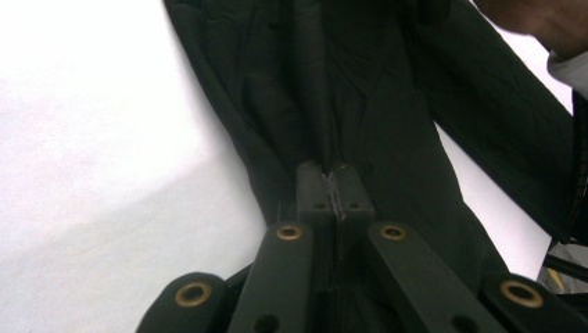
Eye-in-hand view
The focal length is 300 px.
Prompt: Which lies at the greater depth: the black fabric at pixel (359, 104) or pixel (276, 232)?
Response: black fabric at pixel (359, 104)

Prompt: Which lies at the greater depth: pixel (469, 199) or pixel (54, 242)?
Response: pixel (469, 199)

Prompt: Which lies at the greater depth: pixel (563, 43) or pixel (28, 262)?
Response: pixel (563, 43)

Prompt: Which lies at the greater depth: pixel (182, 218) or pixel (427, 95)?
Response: pixel (427, 95)

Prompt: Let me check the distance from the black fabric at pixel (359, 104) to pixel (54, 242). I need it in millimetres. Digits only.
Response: 164

